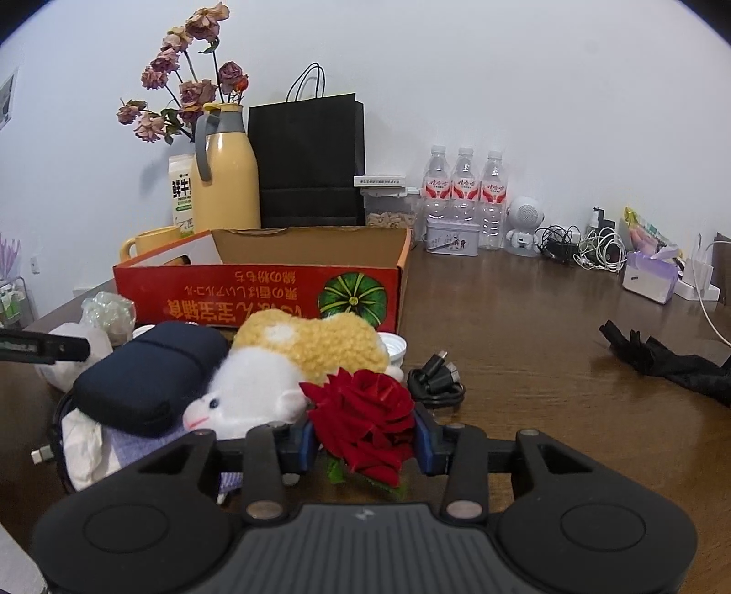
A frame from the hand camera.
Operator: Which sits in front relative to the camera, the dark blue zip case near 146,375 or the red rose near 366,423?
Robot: red rose
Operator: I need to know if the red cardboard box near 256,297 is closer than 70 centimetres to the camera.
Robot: yes
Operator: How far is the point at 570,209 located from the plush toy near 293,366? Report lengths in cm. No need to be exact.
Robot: 80
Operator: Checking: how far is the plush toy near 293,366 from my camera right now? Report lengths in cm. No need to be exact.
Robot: 18
